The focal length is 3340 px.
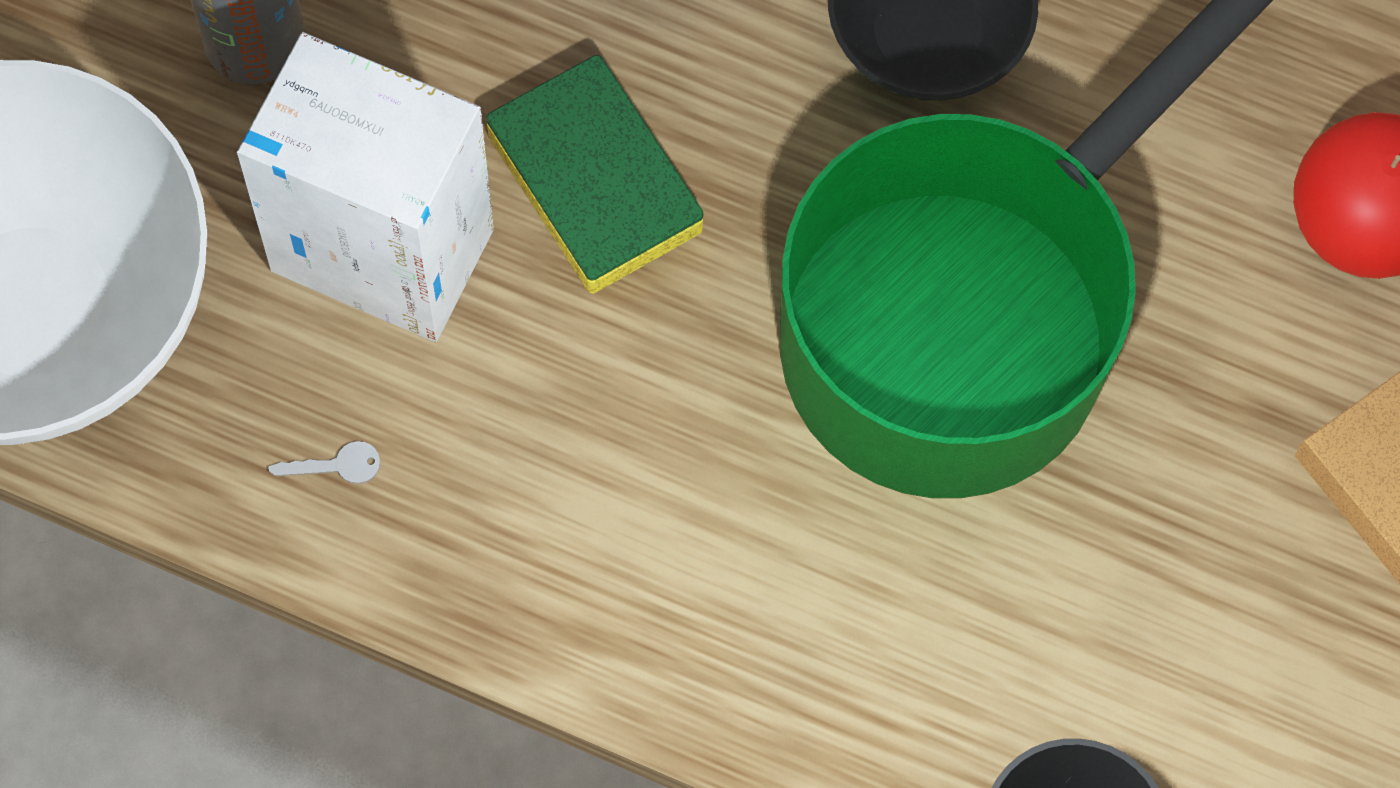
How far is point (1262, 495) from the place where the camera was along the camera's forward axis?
1.669 meters

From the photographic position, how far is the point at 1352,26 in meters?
1.755

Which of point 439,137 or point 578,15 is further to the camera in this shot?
point 578,15

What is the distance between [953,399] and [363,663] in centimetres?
100.7

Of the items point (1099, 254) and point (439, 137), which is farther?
point (1099, 254)

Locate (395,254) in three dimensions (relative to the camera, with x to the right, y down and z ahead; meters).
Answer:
(-0.145, -0.066, 1.589)

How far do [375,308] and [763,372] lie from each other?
0.198 metres

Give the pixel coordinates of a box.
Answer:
[369, 186]

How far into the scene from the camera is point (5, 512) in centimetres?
262.0

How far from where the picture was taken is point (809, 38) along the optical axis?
1.747m

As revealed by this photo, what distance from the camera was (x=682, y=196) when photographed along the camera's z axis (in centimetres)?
169.0

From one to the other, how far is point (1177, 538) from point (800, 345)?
0.224m

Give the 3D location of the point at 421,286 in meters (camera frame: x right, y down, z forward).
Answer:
(-0.135, -0.052, 1.615)

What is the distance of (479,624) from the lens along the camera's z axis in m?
1.640

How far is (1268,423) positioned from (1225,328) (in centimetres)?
5.4

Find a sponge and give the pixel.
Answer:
[595, 173]

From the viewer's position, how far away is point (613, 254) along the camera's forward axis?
167.9 centimetres

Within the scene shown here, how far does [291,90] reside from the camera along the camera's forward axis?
1.563m

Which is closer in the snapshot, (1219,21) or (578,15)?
(1219,21)
